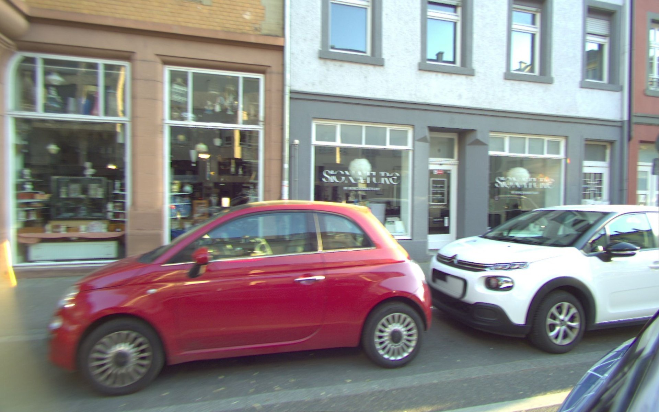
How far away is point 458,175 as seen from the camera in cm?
864

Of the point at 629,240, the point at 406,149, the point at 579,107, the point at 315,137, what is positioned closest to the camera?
the point at 629,240

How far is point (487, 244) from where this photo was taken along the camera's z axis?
4.03m

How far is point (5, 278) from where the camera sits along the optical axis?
583 centimetres

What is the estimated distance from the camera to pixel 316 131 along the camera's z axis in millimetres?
7329

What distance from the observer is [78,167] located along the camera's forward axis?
46.8 feet

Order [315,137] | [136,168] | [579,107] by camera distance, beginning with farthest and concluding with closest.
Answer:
[579,107] → [315,137] → [136,168]

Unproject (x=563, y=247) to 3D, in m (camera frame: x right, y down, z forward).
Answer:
(2.49, 0.45, 3.56)

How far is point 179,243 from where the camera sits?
2862 mm

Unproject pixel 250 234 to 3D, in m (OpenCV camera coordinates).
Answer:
(-0.68, 0.29, 3.13)

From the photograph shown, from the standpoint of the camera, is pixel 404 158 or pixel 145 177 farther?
pixel 404 158

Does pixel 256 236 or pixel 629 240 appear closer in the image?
pixel 256 236

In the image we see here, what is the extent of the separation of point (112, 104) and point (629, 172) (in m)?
12.6

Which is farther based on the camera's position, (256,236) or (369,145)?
(369,145)

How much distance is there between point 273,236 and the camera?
10.4ft

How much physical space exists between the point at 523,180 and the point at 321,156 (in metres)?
6.63

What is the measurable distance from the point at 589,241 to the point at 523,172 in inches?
222

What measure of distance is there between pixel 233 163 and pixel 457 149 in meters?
5.52

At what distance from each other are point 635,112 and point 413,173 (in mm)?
6691

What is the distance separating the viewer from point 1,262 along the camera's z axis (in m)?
5.83

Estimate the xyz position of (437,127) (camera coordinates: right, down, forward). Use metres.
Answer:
(2.71, -1.73, 8.25)

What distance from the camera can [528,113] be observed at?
8.44 m

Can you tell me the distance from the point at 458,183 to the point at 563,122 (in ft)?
10.2
